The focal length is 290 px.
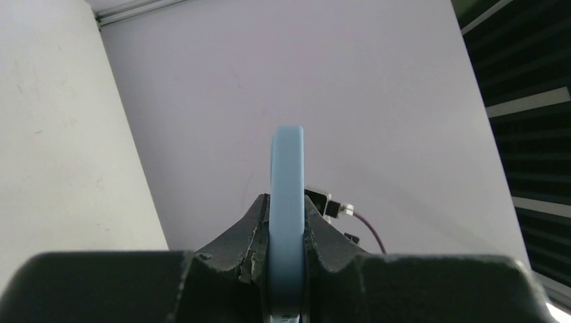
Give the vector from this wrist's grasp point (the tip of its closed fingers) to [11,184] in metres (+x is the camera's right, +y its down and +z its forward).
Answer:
(-0.358, 0.007, 0.223)

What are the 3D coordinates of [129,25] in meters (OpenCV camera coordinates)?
(-0.433, -0.374, 0.783)

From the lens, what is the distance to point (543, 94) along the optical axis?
45.35 inches

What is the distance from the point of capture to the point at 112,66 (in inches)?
30.85

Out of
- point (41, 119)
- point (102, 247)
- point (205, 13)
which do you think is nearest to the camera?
point (41, 119)

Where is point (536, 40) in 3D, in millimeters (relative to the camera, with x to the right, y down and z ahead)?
(995, -496, 1163)

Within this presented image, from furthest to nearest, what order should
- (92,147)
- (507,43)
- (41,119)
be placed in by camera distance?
(507,43) → (92,147) → (41,119)

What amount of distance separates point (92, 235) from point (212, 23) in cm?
60.0

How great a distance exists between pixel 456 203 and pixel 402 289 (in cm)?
93.2

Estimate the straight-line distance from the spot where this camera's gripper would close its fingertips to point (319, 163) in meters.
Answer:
0.673

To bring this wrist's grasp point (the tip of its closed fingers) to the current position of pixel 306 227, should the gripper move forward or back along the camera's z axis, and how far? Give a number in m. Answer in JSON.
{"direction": "back", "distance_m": 0.052}

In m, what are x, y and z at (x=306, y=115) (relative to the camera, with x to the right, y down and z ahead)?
(0.047, -0.134, 0.811)

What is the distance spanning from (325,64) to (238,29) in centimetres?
25.8

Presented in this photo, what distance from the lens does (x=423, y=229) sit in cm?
83.3

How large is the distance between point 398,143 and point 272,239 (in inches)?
31.43

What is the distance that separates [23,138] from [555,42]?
5.283ft

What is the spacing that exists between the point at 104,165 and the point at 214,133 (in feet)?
0.955

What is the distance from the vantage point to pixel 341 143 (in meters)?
0.817

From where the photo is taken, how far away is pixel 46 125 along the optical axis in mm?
459

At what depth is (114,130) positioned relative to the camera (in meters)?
0.654

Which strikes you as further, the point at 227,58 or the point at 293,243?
the point at 227,58

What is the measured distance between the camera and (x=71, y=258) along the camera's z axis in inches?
1.33

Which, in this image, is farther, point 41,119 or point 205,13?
point 205,13

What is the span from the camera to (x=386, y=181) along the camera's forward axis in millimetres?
824

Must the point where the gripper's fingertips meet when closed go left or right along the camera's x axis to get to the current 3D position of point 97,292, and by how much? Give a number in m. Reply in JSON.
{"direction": "left", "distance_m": 0.019}

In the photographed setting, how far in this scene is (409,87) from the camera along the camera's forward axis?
0.818 meters

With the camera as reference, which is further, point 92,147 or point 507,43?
point 507,43
